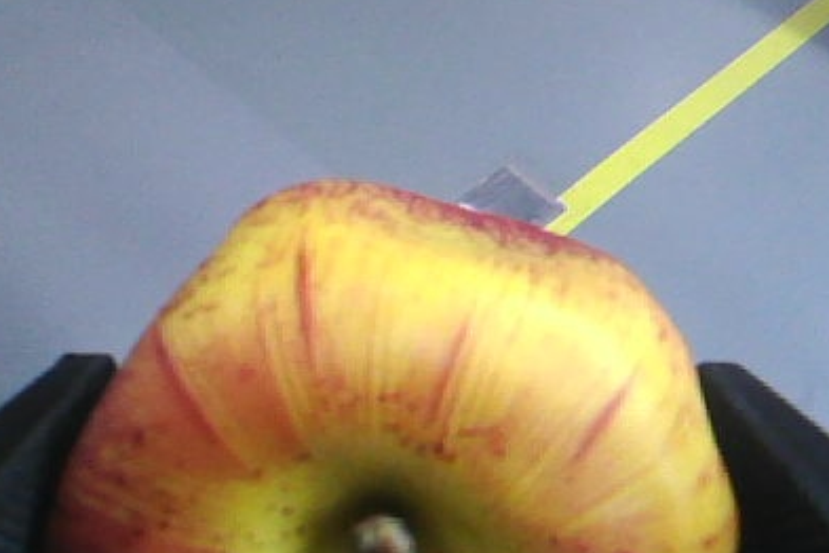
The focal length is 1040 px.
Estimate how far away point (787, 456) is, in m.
0.100
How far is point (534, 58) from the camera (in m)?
1.730
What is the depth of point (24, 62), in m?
1.709
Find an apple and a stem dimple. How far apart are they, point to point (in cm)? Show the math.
Apple: at (397, 469), depth ≈ 9.8 cm
Stem dimple: at (382, 539), depth ≈ 10.2 cm
Difference in the image plane ≈ 0.8 cm
Depth difference = 10.2 − 9.8 = 0.4 cm
Total distance = √(difference in the image plane² + depth difference²) = √(0.8² + 0.4²) = 0.9 cm
